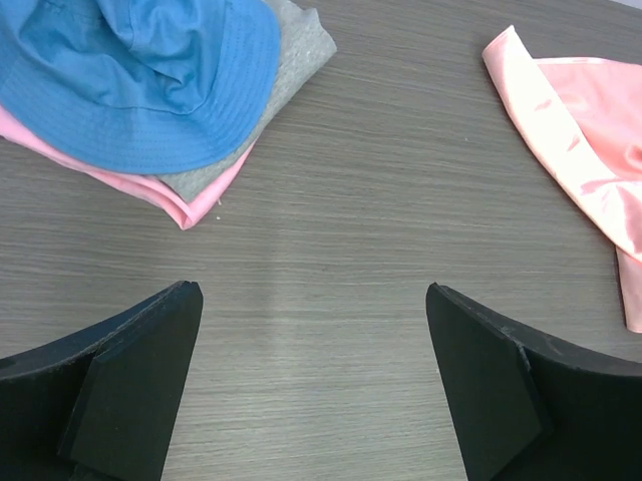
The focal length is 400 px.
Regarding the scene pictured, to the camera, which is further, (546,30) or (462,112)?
(546,30)

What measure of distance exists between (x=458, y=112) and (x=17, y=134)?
1.454 feet

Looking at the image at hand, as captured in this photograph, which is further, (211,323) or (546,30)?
(546,30)

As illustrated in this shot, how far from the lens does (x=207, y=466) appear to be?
0.326 meters

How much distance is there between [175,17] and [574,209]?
48.9 cm

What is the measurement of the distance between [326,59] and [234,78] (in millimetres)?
100

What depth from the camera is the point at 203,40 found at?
313 mm

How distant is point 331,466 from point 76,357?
335 millimetres

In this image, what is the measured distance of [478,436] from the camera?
0.102 metres

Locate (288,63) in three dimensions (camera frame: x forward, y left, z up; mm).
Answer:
(358, 31, 163)

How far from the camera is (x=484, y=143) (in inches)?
18.46

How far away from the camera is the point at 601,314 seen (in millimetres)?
472

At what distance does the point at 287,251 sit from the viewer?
14.91 inches

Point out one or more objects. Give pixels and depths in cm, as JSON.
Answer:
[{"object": "table", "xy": [351, 252], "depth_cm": 39.7}, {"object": "blue cloth", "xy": [131, 70], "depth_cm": 30.9}, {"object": "napkin", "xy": [582, 131], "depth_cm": 50.9}]

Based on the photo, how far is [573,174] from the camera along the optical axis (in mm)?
495

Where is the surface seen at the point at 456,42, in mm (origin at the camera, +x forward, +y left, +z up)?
(486, -168, 249)

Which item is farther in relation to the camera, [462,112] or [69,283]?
[462,112]

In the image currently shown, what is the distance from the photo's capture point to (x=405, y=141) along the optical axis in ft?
1.439
